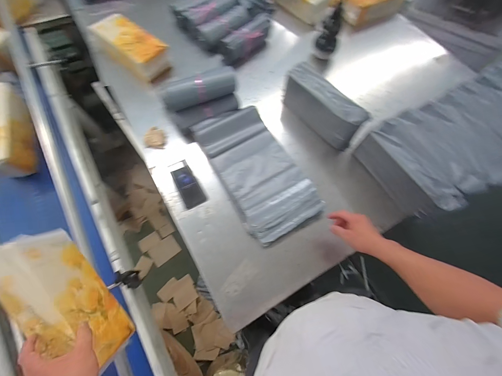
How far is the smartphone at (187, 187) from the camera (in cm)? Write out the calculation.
Edge pixels: (176, 163), (197, 205)
Physical size parallel to the image plane ≈ 15.3 cm
Size in pixels = √((197 − 176)² + (205 − 163)²) = 47 px
Focal length ≈ 240 px
Depth = focal length × physical size ÷ size in pixels = 240 × 15.3 ÷ 47 = 78.1 cm
